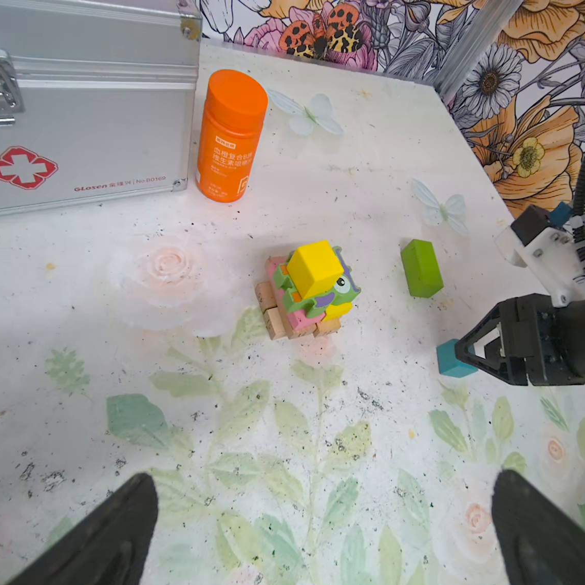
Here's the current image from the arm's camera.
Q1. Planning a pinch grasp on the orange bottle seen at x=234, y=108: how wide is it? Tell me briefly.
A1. roughly 5.0 centimetres

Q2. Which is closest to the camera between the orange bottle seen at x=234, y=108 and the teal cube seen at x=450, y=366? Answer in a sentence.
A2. The orange bottle is closest.

